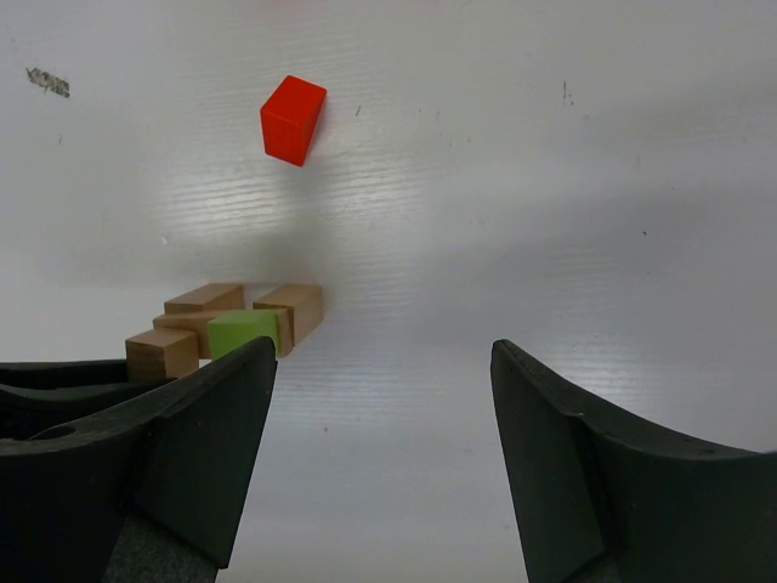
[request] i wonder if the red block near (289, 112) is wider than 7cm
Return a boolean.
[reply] False
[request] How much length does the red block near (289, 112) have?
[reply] 4.7cm
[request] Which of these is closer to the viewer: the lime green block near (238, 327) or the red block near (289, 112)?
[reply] The lime green block
